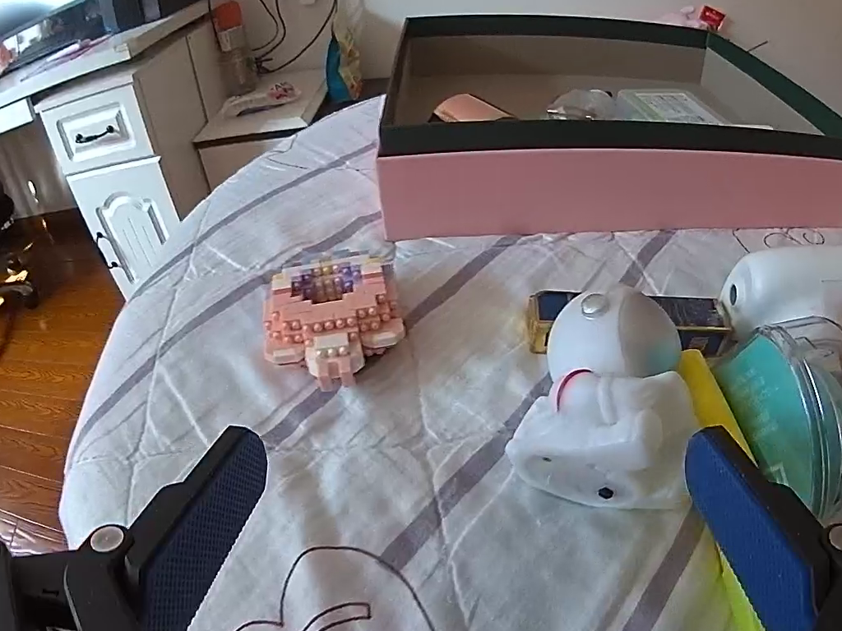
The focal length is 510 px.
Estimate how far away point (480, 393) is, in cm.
17.3
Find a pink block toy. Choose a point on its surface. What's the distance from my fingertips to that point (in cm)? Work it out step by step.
Where the fingertips would meet: pixel (470, 416), depth: about 13.1 cm
Pink block toy: pixel (330, 312), depth: about 17.2 cm
Forward = object depth - fingertip depth = 17.2 - 13.1 = 4.1 cm
Right of the fingertips: about -4.9 cm
Down from the fingertips: about -2.5 cm
Straight-line distance = sqrt(forward^2 + right^2 + down^2) = sqrt(4.1^2 + (-4.9)^2 + (-2.5)^2) = 6.9 cm
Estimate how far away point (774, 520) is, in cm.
6.9
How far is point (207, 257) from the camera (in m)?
0.231
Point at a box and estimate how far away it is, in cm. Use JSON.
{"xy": [787, 160], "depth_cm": 22.5}
